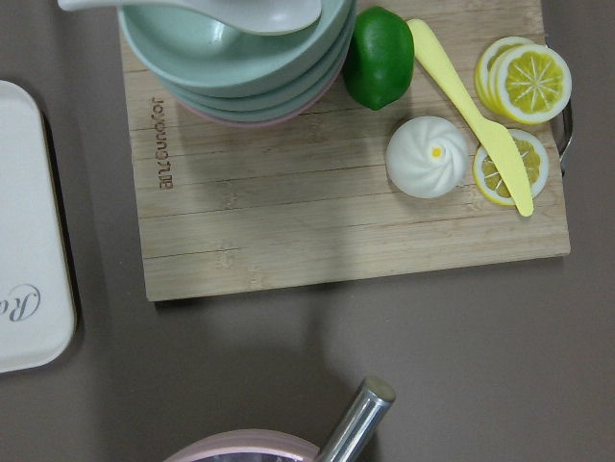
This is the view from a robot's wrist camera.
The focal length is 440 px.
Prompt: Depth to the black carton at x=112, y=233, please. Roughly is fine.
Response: This photo doesn't show any black carton.

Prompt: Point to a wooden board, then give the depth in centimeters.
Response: x=346, y=202, 34 cm

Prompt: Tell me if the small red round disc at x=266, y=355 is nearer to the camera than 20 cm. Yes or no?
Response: I don't see any small red round disc in this image.

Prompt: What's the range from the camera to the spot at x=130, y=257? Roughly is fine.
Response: Looks like 35 cm.

